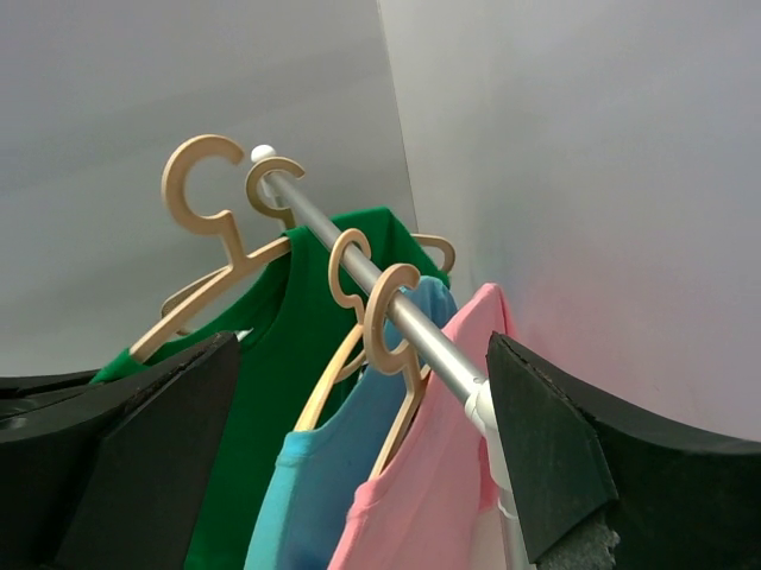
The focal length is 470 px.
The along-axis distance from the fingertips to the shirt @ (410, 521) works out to 9 mm.
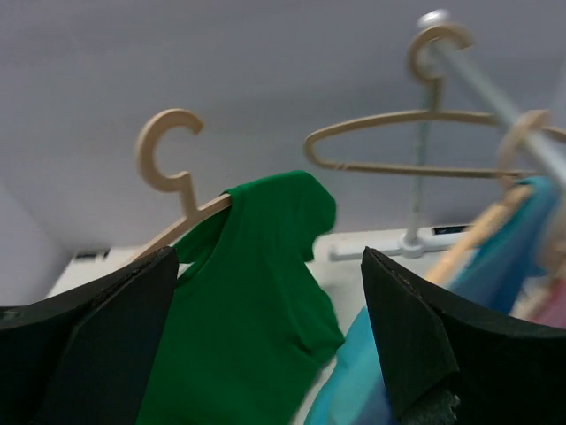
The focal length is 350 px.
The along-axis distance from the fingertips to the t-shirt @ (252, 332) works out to 108 mm.
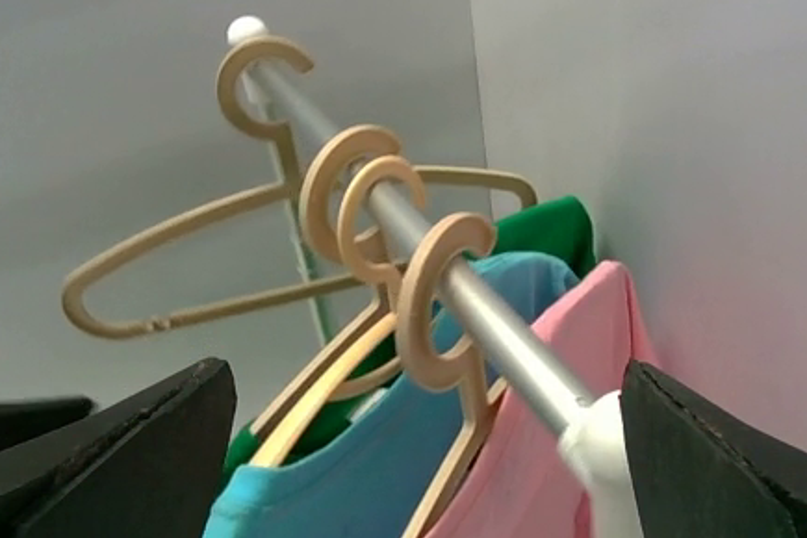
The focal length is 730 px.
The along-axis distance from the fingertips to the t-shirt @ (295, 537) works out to 40 mm.
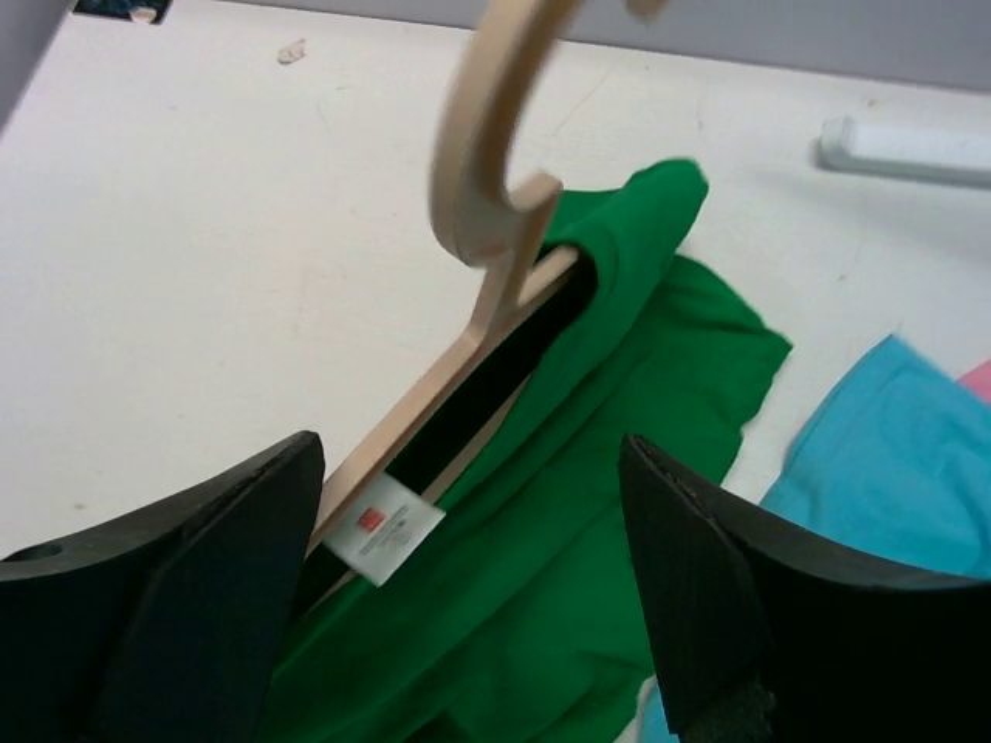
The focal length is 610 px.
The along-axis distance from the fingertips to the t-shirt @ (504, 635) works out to 28 mm.
